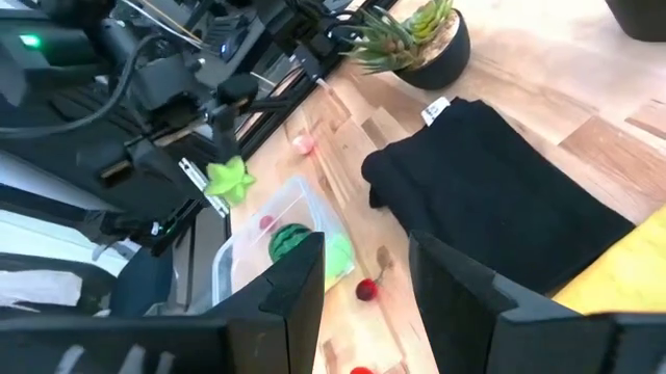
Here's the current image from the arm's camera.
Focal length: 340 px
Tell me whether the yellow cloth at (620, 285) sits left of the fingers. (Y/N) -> N.
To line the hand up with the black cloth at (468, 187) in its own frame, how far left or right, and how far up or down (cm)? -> 11.3 centimetres to the right and 5.8 centimetres down.
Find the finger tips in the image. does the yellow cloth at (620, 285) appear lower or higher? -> Lower.
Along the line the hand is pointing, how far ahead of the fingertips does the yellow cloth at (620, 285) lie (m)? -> 0.086 metres.
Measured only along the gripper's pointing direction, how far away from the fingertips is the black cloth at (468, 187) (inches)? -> 8.2 inches.
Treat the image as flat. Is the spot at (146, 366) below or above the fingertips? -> Below.
